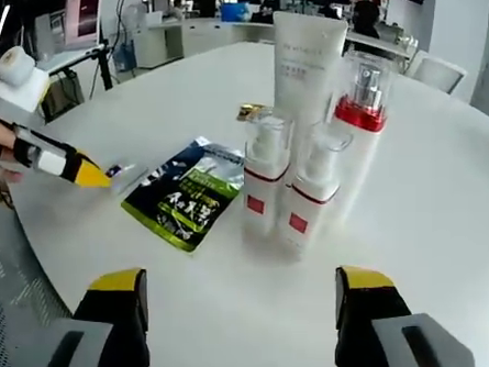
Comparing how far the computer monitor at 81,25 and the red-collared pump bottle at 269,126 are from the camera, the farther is the computer monitor.
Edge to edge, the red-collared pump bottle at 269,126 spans 2.9 cm.
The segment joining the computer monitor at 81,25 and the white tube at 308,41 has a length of 82.1 cm.
